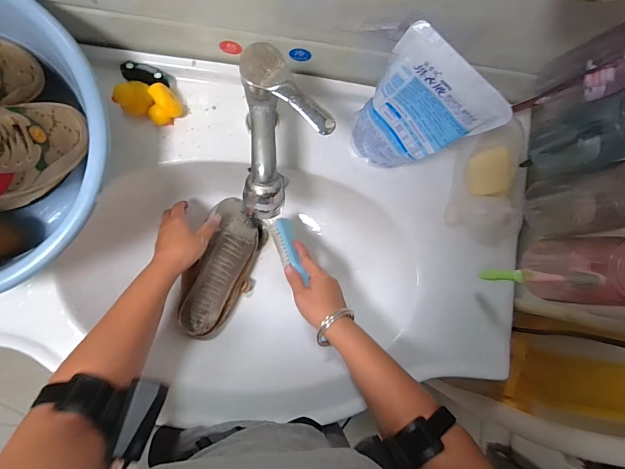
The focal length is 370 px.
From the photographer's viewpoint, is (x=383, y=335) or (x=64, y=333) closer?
(x=64, y=333)

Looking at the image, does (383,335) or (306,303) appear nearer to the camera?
(306,303)

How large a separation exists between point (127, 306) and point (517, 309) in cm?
54.5

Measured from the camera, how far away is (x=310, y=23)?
0.425m

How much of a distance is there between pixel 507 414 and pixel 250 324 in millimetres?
510

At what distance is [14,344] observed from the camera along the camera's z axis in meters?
0.484

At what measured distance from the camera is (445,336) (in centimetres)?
56.7

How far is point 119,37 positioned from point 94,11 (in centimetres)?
3.9

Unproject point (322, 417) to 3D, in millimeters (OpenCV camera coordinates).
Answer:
(13, 258, 515)

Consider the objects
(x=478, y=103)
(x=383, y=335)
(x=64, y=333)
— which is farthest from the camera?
(x=383, y=335)

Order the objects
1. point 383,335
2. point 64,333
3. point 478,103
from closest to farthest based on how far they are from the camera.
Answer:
point 478,103 → point 64,333 → point 383,335

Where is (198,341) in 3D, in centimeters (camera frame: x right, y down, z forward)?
(-17.4, 16.3, 54.7)

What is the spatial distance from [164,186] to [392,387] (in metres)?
0.421

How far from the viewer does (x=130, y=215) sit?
0.529m

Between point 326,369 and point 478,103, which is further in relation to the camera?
point 326,369

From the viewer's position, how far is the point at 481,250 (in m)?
0.567

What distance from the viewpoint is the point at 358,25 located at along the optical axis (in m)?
0.416

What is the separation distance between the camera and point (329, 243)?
25.53 inches

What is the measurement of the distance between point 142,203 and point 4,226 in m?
0.168

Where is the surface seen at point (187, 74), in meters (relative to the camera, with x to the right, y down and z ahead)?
(-0.179, -0.228, 0.510)

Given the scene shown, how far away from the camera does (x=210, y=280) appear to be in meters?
0.573

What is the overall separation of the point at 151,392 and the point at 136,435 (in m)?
0.037

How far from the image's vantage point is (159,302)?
0.447 m
